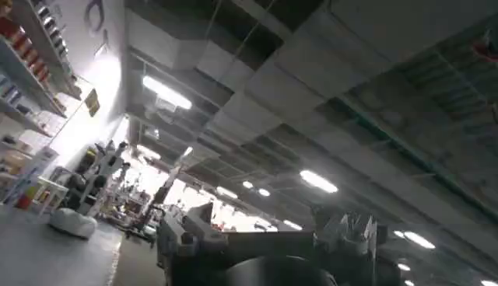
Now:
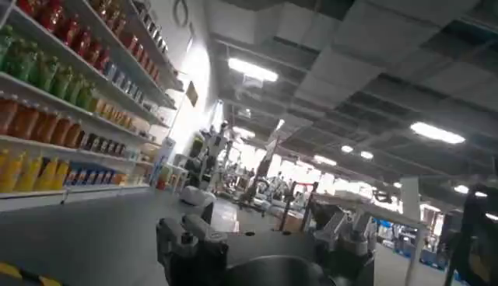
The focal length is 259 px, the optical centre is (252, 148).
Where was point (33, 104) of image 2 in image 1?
out of view
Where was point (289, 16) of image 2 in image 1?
[210, 53]
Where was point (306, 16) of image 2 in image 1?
[226, 58]
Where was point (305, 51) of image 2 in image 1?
[222, 89]
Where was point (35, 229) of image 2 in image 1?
out of view
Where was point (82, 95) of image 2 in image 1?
out of view
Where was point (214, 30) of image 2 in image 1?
[132, 44]
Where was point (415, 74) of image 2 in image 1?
[308, 131]
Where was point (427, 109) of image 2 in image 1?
[314, 160]
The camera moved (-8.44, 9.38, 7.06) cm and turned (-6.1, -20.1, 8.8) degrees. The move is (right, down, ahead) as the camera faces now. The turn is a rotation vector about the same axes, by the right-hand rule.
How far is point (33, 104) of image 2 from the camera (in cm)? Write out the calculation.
Match in image 1: out of view, so can't triangulate
Depth by eye ≈ 174.2 cm
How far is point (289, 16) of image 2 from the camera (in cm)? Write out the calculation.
Match in image 1: (210, 53)
Lens distortion: small
Corrected for the turn = (210, 53) rotated by (6.1, 20.1, -8.8) degrees = (285, 22)
Parallax in y = 22 − 16 = 6 px, too small to triangulate
Depth by eye ≈ 526.7 cm
